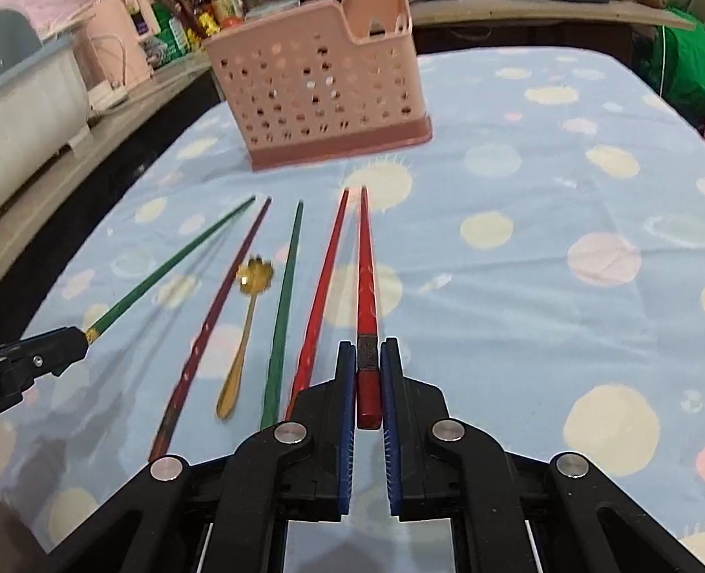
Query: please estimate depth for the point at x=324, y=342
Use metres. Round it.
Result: Looks like 0.23 m.
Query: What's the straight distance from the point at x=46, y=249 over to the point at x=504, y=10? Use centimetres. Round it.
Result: ~103 cm
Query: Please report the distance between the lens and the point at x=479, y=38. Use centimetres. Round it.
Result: The point at x=479, y=38 sits about 73 cm away.
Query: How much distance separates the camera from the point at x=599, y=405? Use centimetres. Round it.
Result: Approximately 15 cm.
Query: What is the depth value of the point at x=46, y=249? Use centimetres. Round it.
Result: Maybe 63 cm.
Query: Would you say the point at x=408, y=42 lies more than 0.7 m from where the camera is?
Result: Nope.
